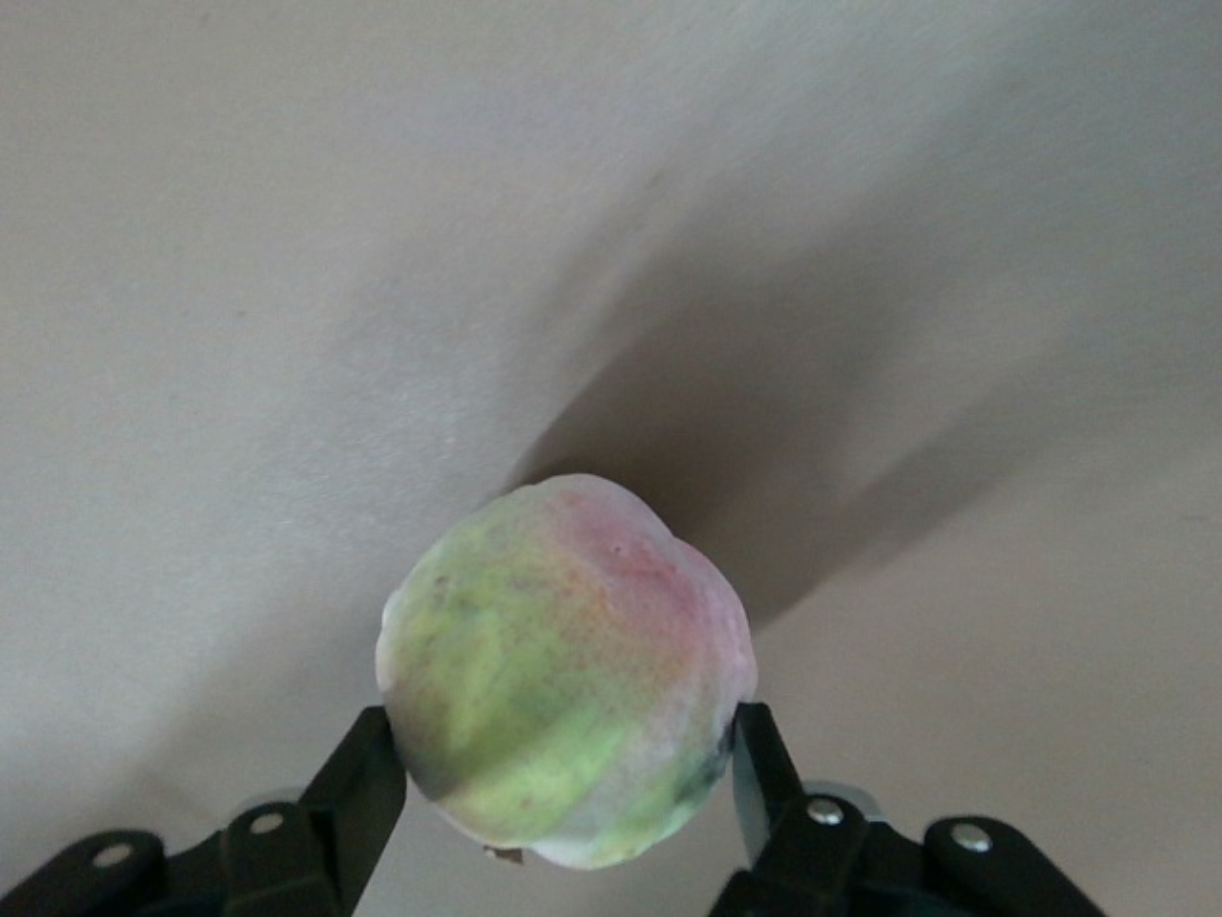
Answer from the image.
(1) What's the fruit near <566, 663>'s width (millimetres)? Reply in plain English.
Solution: The fruit near <566, 663> has a width of 73 millimetres.
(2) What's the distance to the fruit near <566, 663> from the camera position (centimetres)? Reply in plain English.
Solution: The fruit near <566, 663> is at a depth of 13.2 centimetres.
